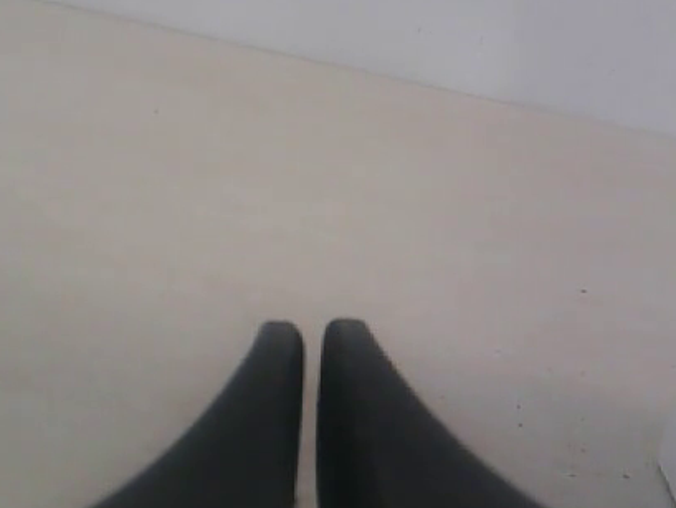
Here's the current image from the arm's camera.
pixel (x=380, y=303) or pixel (x=627, y=174) nearer camera ... pixel (x=380, y=303)
pixel (x=541, y=472) or pixel (x=566, y=119) nearer camera ... pixel (x=541, y=472)
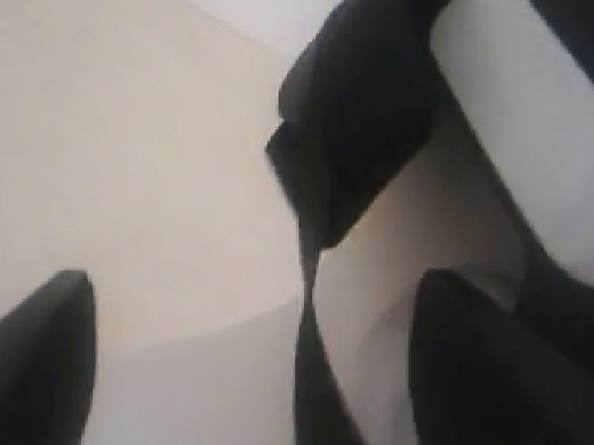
pixel (x=179, y=123) or pixel (x=11, y=41) nearer camera ... pixel (x=11, y=41)
pixel (x=287, y=44) or pixel (x=276, y=402) nearer camera ... pixel (x=276, y=402)
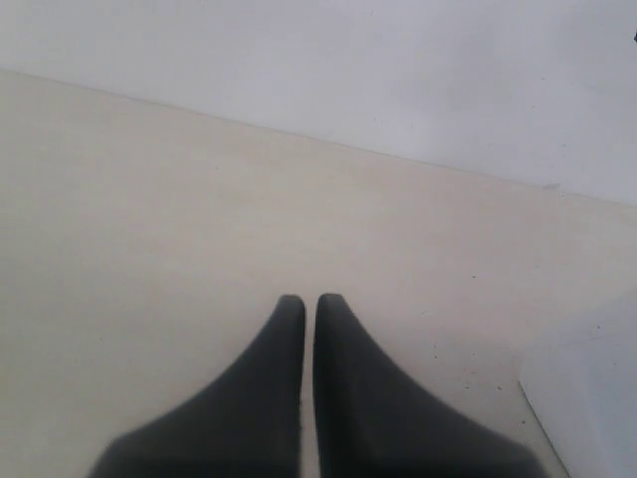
pixel (x=112, y=170) or pixel (x=54, y=445) nearer camera ... pixel (x=54, y=445)
pixel (x=579, y=325) or pixel (x=461, y=84) nearer camera ... pixel (x=579, y=325)
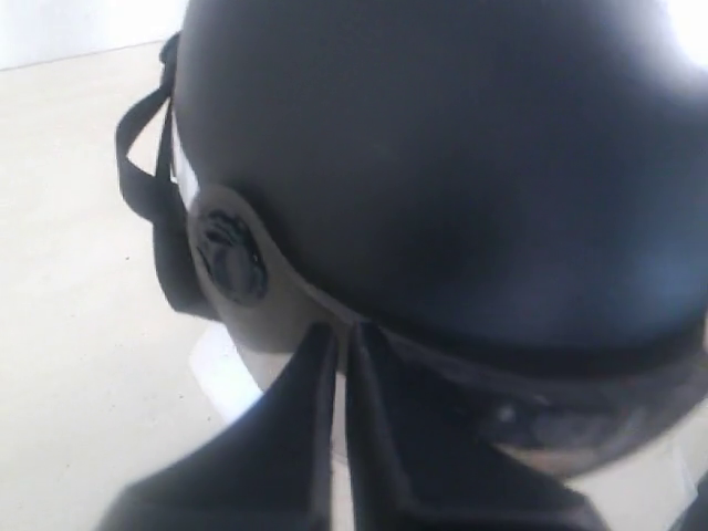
pixel (x=31, y=372) or pixel (x=49, y=174) nearer camera ... pixel (x=31, y=372)
pixel (x=607, y=492) or pixel (x=111, y=91) nearer camera ... pixel (x=607, y=492)
